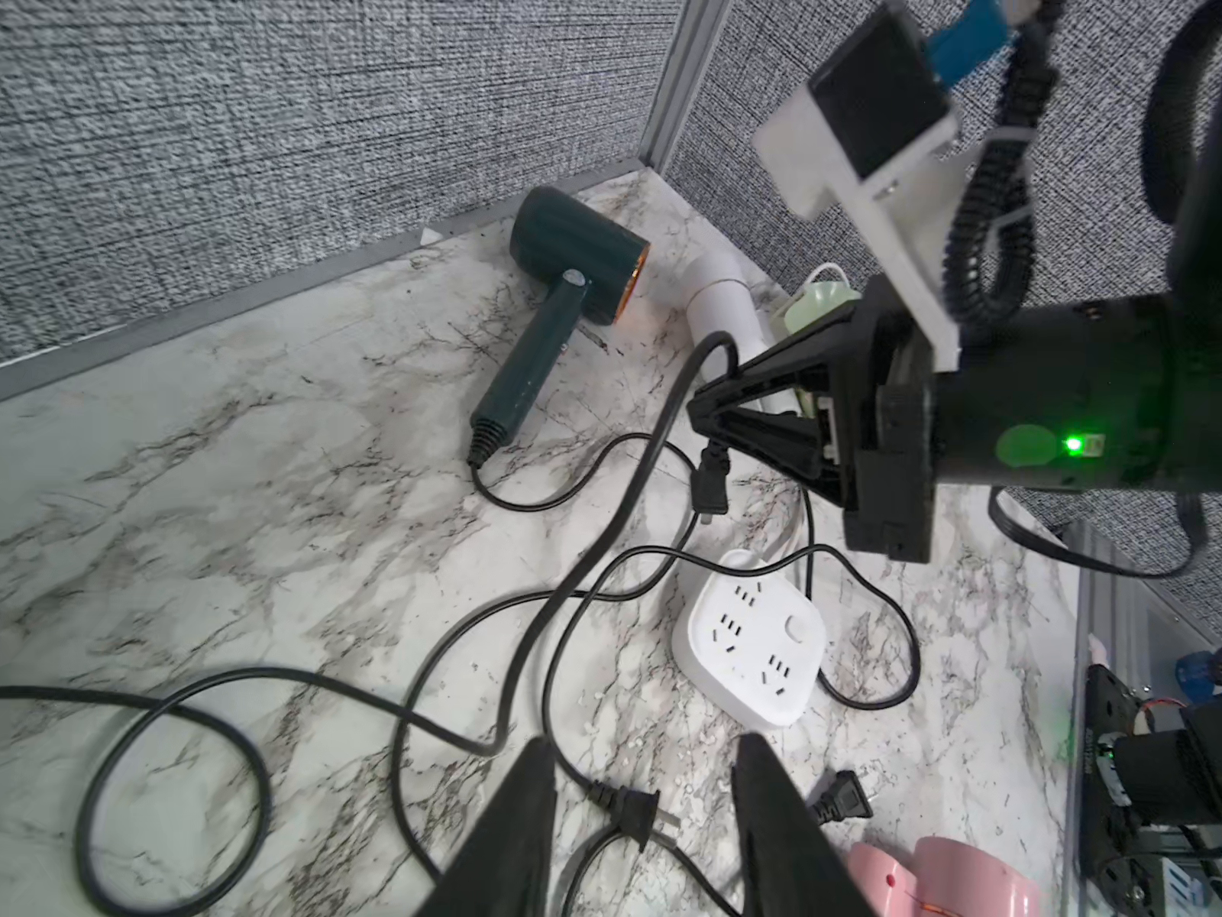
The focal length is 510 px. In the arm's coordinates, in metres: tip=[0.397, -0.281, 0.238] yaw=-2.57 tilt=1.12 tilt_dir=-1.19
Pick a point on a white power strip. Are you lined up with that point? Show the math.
White power strip: at (751, 628)
Where the gripper would land if lowered straight down: (478, 816)
Gap right in the image ≈ 0.160 m
Gap up in the image ≈ 0.103 m
Image right, in the arm's axes = (cos(yaw), sin(yaw)) = (cos(-2.57), sin(-2.57)) = (-0.841, -0.541)
Image up, in the arm's axes = (-sin(yaw), cos(yaw)) = (0.541, -0.841)
Move = gap right × image right + gap up × image up = 0.160 × (-0.841, -0.541) + 0.103 × (0.541, -0.841) = (-0.079, -0.173) m
Goal = tip + move = (0.397, -0.281) + (-0.079, -0.173) = (0.318, -0.454) m
Length of the move = √((-0.079)² + (-0.173)²) = 0.190 m
Lined up (within 0.02 m)? 0.190 ≥ 0.02, so no
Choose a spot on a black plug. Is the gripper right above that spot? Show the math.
Black plug: at (843, 804)
Where the gripper would land if lowered straight down: (478, 816)
Gap right in the image ≈ 0.228 m
Gap up in the image ≈ 0.010 m
Image right, in the arm's axes = (cos(yaw), sin(yaw)) = (cos(-2.57), sin(-2.57)) = (-0.841, -0.541)
Image up, in the arm's axes = (-sin(yaw), cos(yaw)) = (0.541, -0.841)
Move = gap right × image right + gap up × image up = 0.228 × (-0.841, -0.541) + 0.010 × (0.541, -0.841) = (-0.186, -0.132) m
Goal = tip + move = (0.397, -0.281) + (-0.186, -0.132) = (0.211, -0.413) m
Length of the move = √((-0.186)² + (-0.132)²) = 0.228 m
Lined up (within 0.02 m)? 0.228 ≥ 0.02, so no
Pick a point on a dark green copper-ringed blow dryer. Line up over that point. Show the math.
Dark green copper-ringed blow dryer: at (573, 250)
Where the gripper would land if lowered straight down: (478, 816)
Gap right in the image ≈ 0.004 m
Gap up in the image ≈ 0.372 m
Image right, in the arm's axes = (cos(yaw), sin(yaw)) = (cos(-2.57), sin(-2.57)) = (-0.841, -0.541)
Image up, in the arm's axes = (-sin(yaw), cos(yaw)) = (0.541, -0.841)
Move = gap right × image right + gap up × image up = 0.004 × (-0.841, -0.541) + 0.372 × (0.541, -0.841) = (0.198, -0.315) m
Goal = tip + move = (0.397, -0.281) + (0.198, -0.315) = (0.595, -0.596) m
Length of the move = √(0.198² + (-0.315)²) = 0.372 m
Lined up to begin with (within 0.02 m)? 0.372 ≥ 0.02, so no
